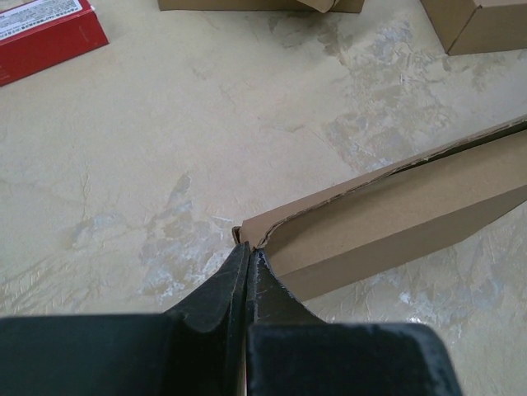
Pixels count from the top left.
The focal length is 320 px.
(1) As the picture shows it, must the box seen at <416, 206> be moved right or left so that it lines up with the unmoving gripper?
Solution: left
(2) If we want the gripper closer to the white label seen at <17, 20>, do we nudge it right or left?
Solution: left
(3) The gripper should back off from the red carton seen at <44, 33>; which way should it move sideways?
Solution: right
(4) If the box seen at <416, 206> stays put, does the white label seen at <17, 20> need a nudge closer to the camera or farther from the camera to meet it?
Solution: closer
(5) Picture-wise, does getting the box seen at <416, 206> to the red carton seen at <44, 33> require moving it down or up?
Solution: up
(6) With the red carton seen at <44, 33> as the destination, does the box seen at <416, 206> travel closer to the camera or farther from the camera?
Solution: farther
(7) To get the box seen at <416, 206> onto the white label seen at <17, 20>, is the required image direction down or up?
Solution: up
